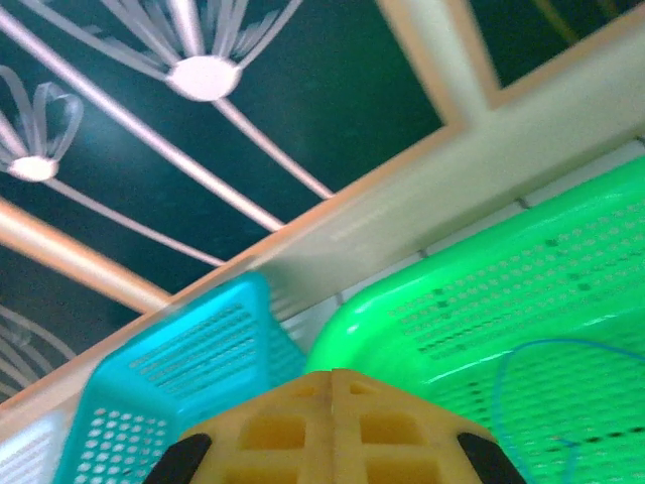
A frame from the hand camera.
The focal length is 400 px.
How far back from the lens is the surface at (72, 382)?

Roughly 19.4 inches.

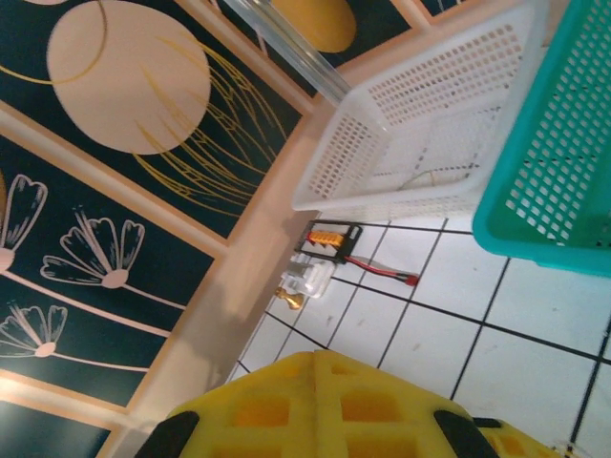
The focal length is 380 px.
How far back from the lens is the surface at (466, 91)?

Roughly 21.5 inches.

